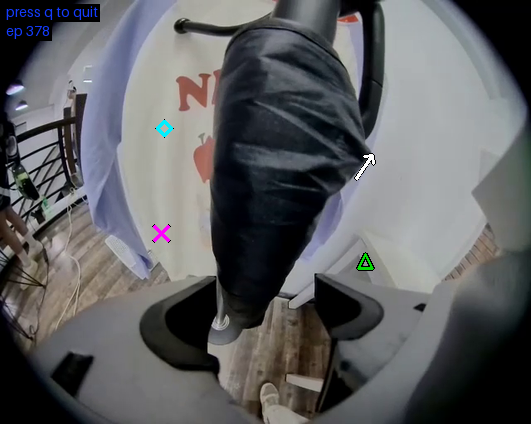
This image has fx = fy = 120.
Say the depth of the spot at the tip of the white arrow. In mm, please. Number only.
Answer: 327
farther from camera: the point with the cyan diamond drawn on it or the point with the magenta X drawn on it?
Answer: point with the magenta X drawn on it
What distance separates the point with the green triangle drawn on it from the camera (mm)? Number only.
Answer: 370
